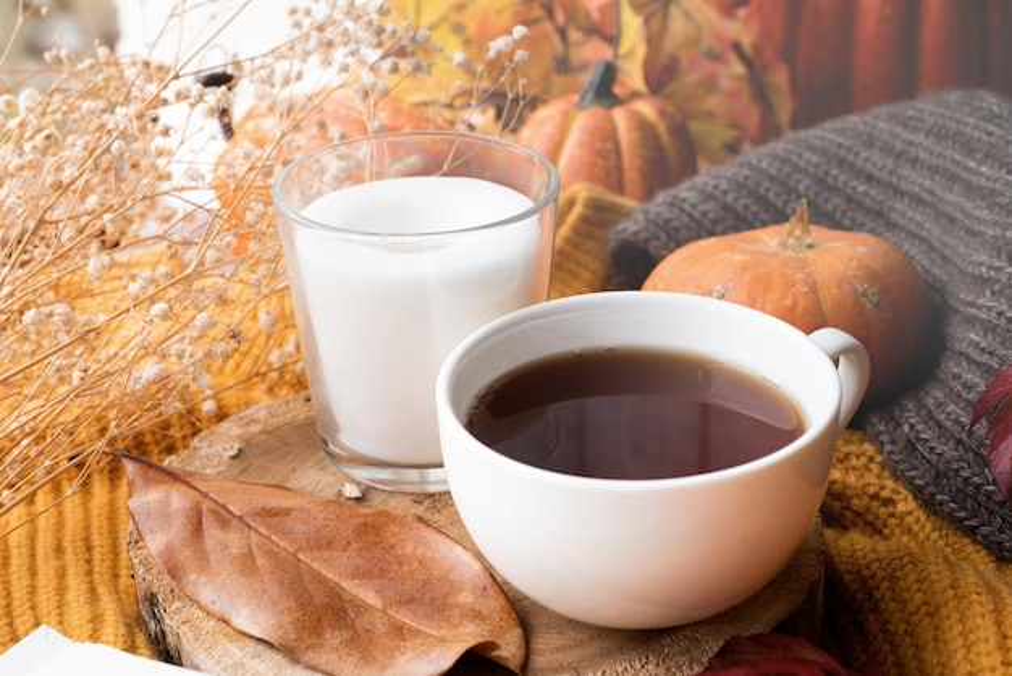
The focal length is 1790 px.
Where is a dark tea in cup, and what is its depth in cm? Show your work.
Location: (634, 413)
Edge pixels: (472, 413), (799, 416)
Apparent size = sqrt((799 - 472)**2 + (416 - 413)**2) = 327 px
Physical size ~ 8.8 cm
Depth = focal length * physical size / apparent size = 1790 * 8.8 / 327 = 48.2 cm
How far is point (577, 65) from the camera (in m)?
0.825
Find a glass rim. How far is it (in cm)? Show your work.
Location: (430, 233)
Edge pixels: (272, 191), (560, 181)
Apparent size = sqrt((560 - 272)**2 + (191 - 181)**2) = 288 px
Physical size ~ 8.4 cm
Depth = focal length * physical size / apparent size = 1790 * 8.4 / 288 = 52.2 cm
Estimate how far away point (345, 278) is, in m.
0.508
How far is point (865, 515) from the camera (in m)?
0.555
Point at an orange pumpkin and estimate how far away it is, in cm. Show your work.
Location: (815, 285)
Edge pixels: (676, 249), (928, 321)
Apparent size = sqrt((928 - 676)**2 + (321 - 249)**2) = 262 px
Physical size ~ 8.9 cm
Depth = focal length * physical size / apparent size = 1790 * 8.9 / 262 = 60.8 cm
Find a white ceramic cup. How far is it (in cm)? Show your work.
Location: (647, 518)
Edge pixels: (456, 505), (854, 411)
Apparent size = sqrt((854 - 456)**2 + (505 - 411)**2) = 409 px
Physical size ~ 10.2 cm
Depth = focal length * physical size / apparent size = 1790 * 10.2 / 409 = 44.6 cm
